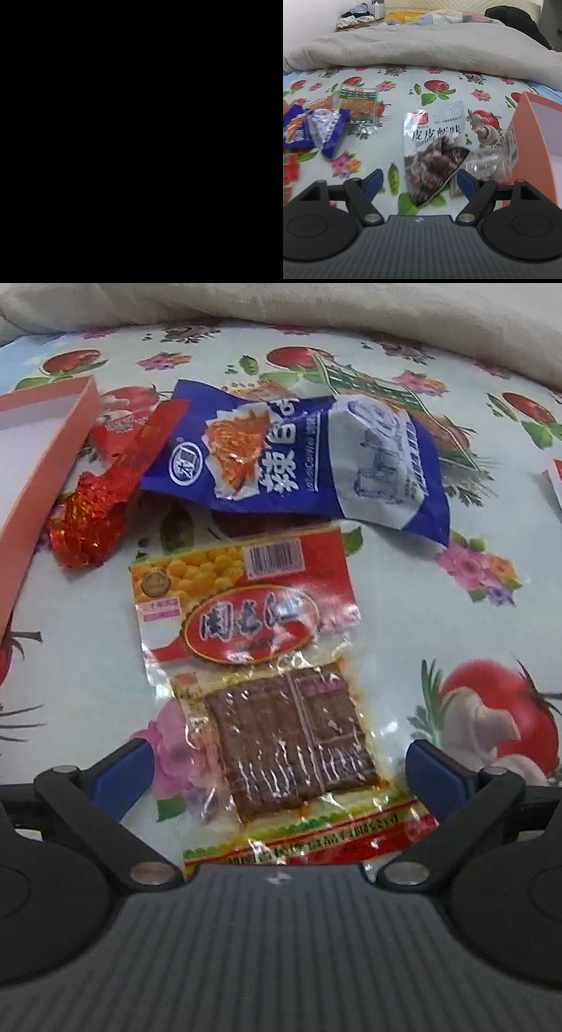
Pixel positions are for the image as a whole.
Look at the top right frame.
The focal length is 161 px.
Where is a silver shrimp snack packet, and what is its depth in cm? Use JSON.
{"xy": [432, 151], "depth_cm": 23.4}
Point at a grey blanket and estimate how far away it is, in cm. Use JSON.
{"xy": [417, 47], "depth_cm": 46.4}
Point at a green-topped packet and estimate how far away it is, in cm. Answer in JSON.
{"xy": [358, 103], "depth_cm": 34.8}
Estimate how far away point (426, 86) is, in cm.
42.0
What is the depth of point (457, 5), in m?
1.29
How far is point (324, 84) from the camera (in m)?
0.44
